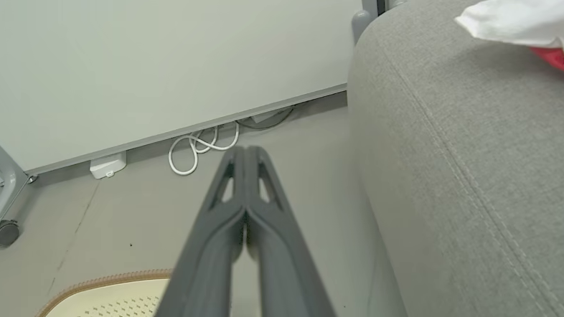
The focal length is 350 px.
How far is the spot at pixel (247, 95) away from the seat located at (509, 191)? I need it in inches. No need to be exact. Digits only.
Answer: 26
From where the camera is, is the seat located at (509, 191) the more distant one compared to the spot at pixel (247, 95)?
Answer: no
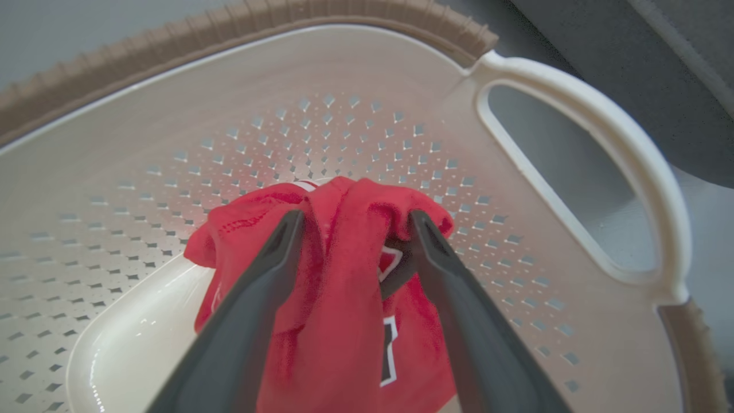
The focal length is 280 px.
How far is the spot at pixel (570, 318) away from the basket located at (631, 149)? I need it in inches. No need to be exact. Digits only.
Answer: 3
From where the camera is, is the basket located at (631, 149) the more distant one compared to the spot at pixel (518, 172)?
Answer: no
